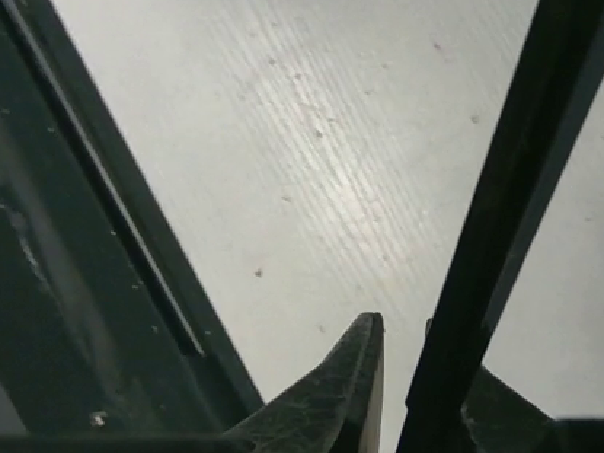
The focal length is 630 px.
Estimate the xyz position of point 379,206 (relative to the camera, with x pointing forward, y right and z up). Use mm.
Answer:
(360, 45, 12)

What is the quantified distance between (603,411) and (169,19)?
13.31 inches

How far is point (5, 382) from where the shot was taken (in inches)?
18.21

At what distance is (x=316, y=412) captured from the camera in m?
0.088

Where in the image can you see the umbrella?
(530, 124)

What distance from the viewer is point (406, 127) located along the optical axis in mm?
350

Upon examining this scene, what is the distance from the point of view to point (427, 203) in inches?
13.75

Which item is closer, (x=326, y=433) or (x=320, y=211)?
(x=326, y=433)

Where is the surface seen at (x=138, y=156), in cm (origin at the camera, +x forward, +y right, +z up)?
(41.3, -9.7, 4.2)

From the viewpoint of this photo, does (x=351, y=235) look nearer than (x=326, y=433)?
No

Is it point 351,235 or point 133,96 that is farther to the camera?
point 133,96

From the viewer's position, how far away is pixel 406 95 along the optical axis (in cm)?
34.9

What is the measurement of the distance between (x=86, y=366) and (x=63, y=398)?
30 mm

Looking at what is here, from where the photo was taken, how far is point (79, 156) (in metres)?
0.428

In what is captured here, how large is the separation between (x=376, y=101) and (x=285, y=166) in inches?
2.58

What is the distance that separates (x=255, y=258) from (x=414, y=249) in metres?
0.097

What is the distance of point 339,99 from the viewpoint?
1.193 ft

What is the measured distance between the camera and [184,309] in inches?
16.15
